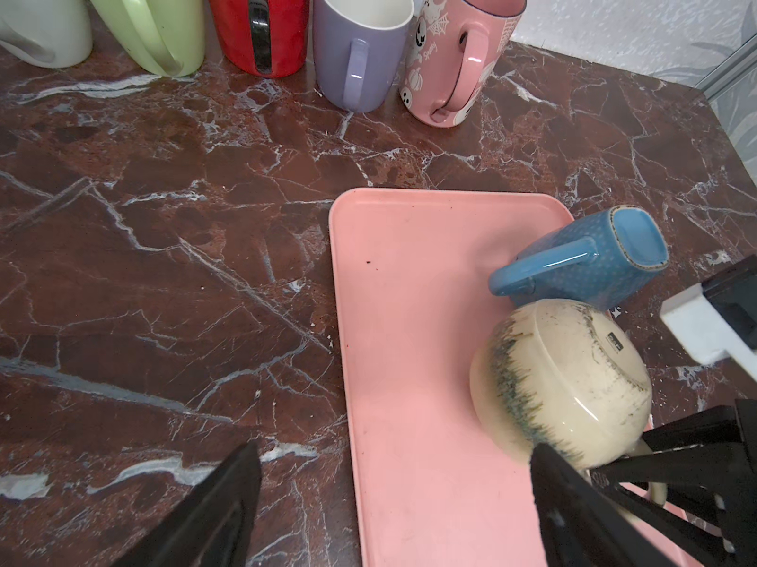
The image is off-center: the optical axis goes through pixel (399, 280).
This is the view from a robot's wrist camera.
Determine the 3D coordinates of the handle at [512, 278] in the camera frame, defined as x right, y up, z forward, and express them in cm.
(8.9, 0.3, 25.1)
